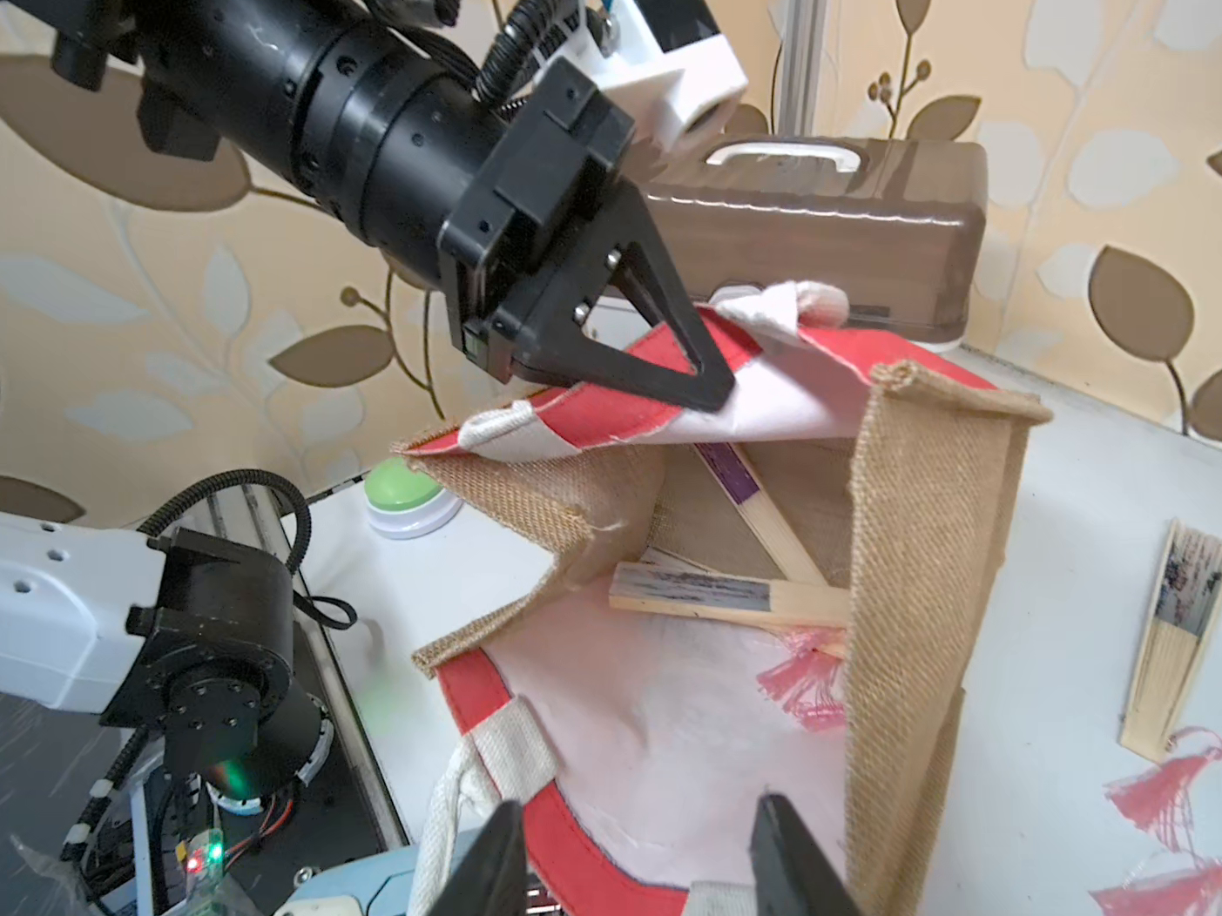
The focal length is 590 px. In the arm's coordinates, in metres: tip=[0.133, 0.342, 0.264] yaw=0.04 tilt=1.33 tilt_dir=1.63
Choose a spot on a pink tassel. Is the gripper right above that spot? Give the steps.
Pink tassel: pixel (800, 680)
Spot straight below the gripper: below the image
Gap right in the image ≈ 0.092 m
Gap up in the image ≈ 0.187 m
Image right, in the arm's axes = (cos(yaw), sin(yaw)) = (cos(0.04), sin(0.04)) = (0.999, 0.040)
Image up, in the arm's axes = (-sin(yaw), cos(yaw)) = (-0.040, 0.999)
Move = gap right · image right + gap up · image up = 0.092 · (0.999, 0.040) + 0.187 · (-0.040, 0.999) = (0.084, 0.190) m
New position = tip + move = (0.133, 0.342) + (0.084, 0.190) = (0.217, 0.532) m
Distance to move = √(0.084² + 0.190²) = 0.208 m
Lined up (within 0.02 m)? 0.208 ≥ 0.02, so no
